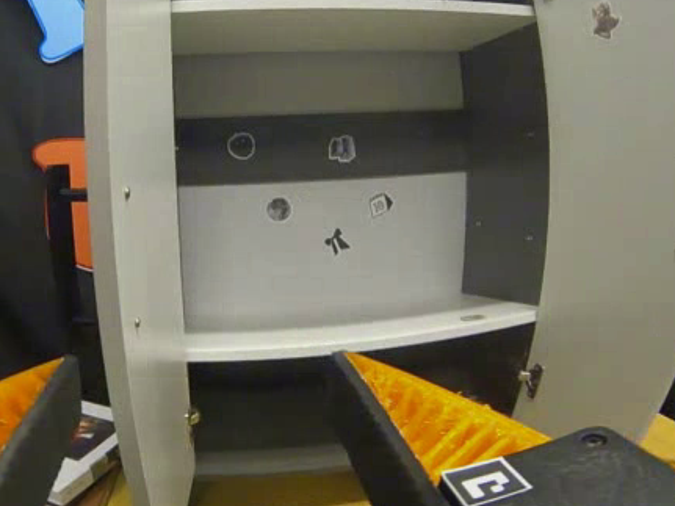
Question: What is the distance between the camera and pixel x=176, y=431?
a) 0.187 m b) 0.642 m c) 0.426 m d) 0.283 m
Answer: c) 0.426 m

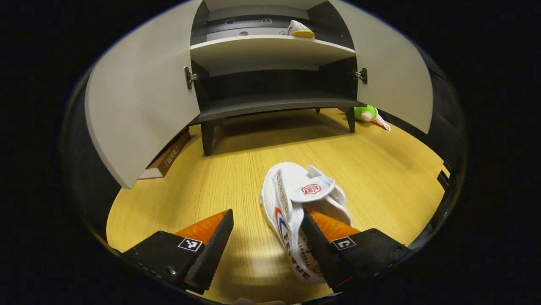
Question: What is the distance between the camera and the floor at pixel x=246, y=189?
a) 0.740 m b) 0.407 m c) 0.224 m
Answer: c) 0.224 m

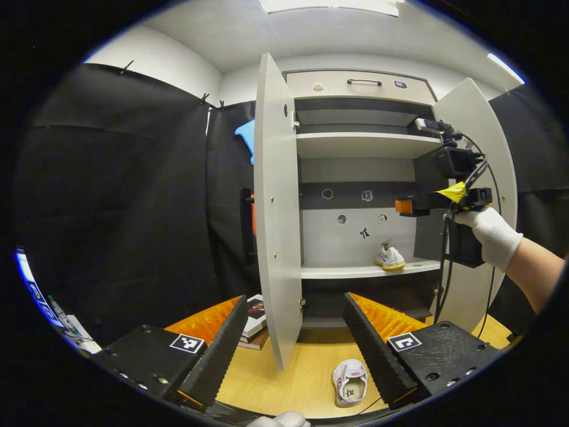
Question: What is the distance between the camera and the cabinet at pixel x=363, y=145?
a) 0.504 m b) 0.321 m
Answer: a) 0.504 m

